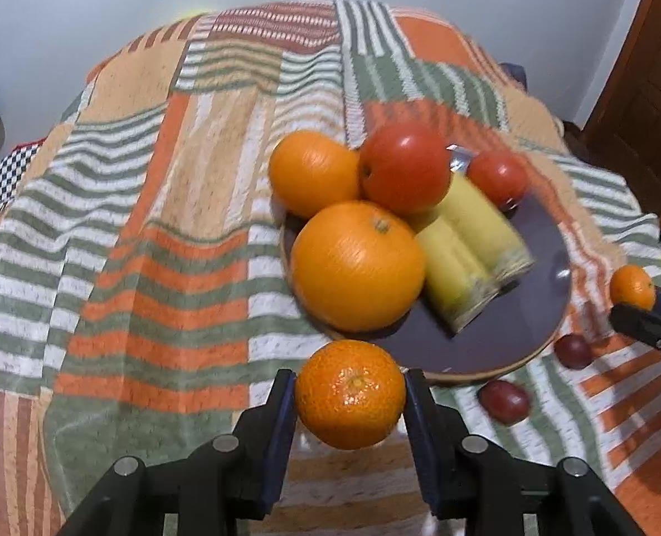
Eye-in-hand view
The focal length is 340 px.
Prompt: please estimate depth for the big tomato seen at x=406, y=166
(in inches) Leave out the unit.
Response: 6.1

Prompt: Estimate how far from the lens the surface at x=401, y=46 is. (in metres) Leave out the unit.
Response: 0.411

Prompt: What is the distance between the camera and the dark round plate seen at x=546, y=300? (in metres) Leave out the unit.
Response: 0.184

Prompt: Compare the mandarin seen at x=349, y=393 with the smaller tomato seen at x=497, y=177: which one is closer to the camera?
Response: mandarin

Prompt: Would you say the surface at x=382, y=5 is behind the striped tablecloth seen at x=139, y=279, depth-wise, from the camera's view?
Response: Yes.

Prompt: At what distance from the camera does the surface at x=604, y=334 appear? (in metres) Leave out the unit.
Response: 0.180

